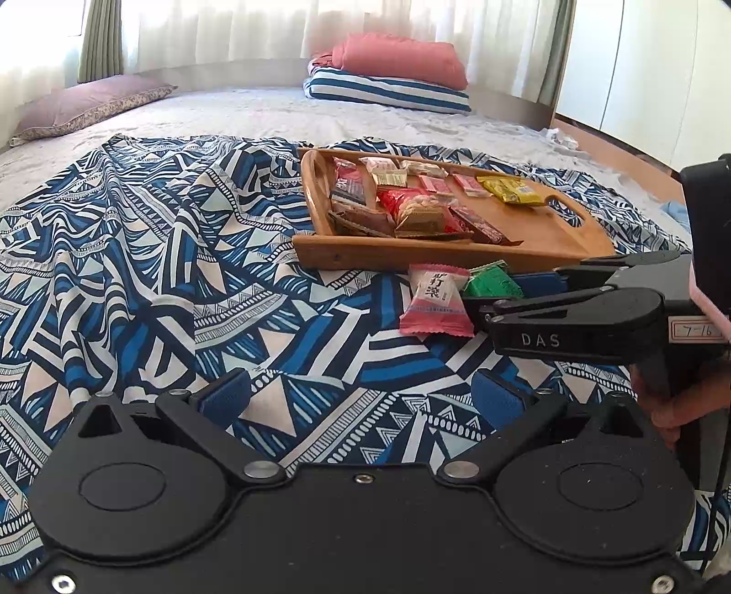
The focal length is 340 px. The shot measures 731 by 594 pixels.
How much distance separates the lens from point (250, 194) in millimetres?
325

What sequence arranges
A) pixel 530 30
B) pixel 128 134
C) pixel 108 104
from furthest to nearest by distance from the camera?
pixel 530 30
pixel 108 104
pixel 128 134

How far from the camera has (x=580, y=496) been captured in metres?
0.044

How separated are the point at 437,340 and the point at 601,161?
1.487 metres

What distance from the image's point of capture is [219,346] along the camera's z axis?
0.177 metres

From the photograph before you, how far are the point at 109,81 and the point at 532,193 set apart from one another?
1.524 metres

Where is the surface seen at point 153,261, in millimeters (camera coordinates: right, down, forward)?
(-164, -21, 229)

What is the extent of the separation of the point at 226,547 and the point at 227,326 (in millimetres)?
163

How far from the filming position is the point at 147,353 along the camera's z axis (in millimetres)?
153

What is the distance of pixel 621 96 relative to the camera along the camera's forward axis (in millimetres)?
931

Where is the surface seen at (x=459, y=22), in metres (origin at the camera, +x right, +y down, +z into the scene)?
(0.473, -1.309, 1.251)

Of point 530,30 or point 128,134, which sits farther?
point 530,30

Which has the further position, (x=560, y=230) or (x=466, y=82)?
(x=466, y=82)

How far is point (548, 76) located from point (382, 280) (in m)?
1.924

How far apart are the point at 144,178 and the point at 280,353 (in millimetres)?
352

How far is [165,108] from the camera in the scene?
0.888m

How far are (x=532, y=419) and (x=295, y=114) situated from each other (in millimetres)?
880

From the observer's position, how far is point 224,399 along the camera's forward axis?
0.110 metres

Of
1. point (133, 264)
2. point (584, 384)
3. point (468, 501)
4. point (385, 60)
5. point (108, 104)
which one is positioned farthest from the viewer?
point (385, 60)

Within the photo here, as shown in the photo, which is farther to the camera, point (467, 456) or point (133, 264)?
point (133, 264)

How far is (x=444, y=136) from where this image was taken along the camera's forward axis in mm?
806

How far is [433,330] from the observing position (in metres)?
0.205

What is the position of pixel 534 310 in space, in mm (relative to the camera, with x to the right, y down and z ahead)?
(83, 11, 151)
